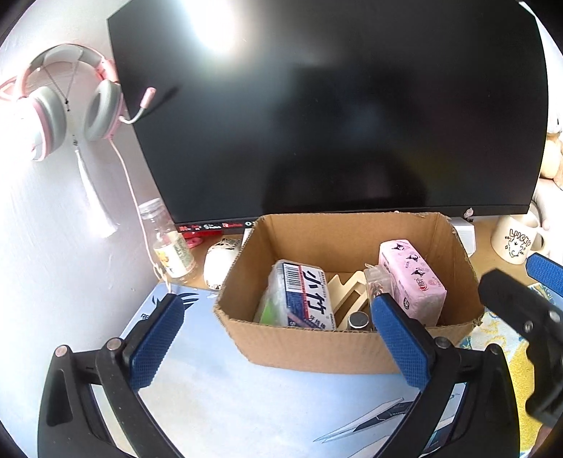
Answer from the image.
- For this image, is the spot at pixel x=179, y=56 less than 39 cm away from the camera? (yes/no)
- yes
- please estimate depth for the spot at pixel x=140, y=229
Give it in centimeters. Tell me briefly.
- The spot at pixel x=140, y=229 has a depth from the camera of 37.2 cm.
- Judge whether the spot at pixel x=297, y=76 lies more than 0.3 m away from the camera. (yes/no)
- no
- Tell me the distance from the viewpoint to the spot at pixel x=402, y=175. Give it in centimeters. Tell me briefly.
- From the lens, the spot at pixel x=402, y=175 is about 22.8 cm away.
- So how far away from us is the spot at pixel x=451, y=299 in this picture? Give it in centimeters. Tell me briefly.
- The range from the camera to the spot at pixel x=451, y=299 is 18.1 cm.
